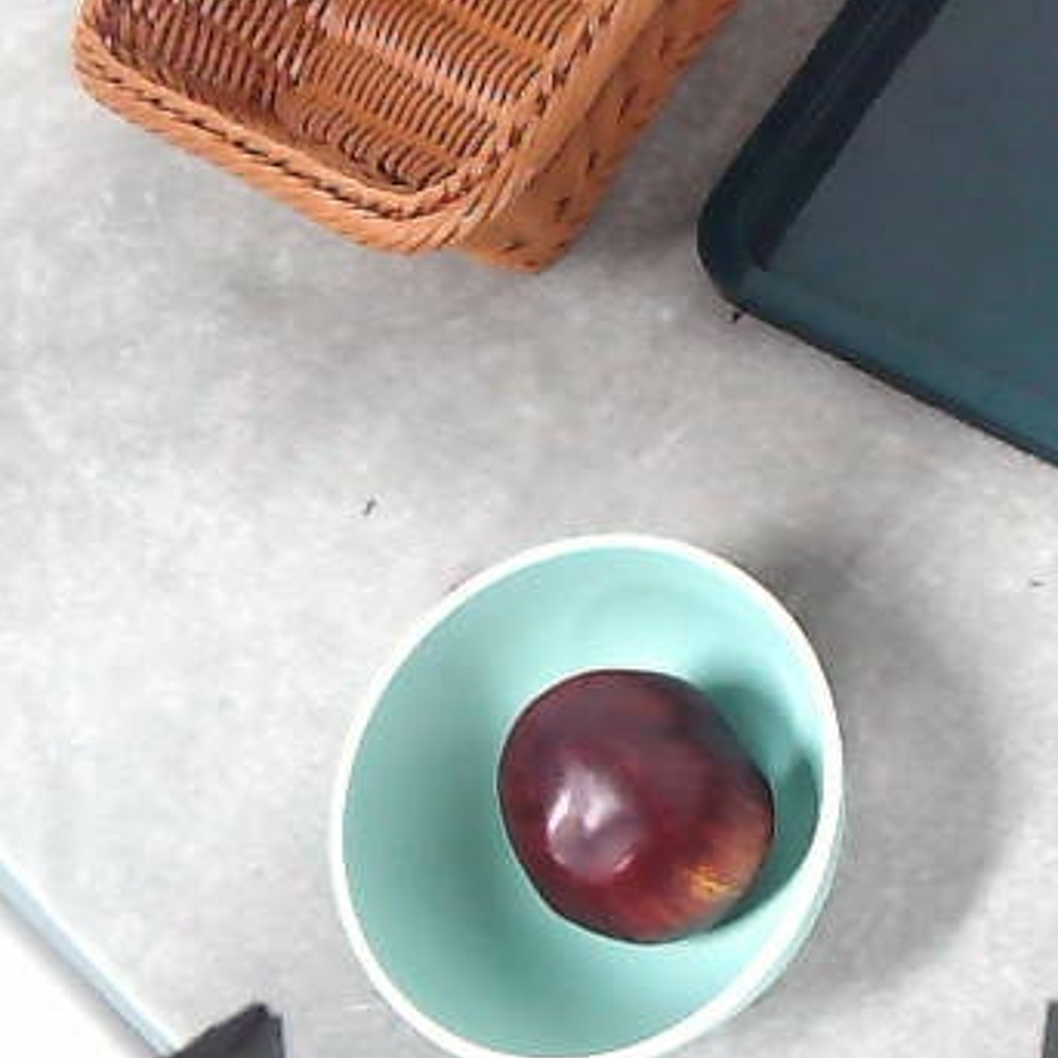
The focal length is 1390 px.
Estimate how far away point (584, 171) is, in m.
0.398
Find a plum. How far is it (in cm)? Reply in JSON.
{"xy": [633, 803], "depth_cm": 28.5}
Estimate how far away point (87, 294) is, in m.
0.494
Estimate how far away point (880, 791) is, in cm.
33.4
